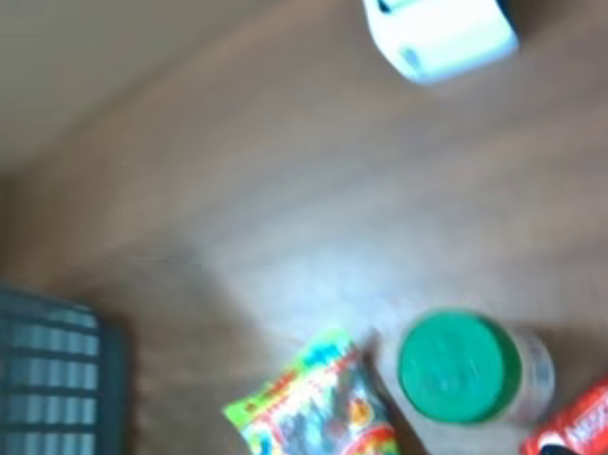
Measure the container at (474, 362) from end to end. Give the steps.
True size ≈ 9.3 cm
Edge pixels: (399, 368), (552, 368)
Size in the image = 552 - 399 = 153 px
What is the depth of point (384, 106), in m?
0.534
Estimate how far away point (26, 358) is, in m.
0.614
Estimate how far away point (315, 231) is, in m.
0.560
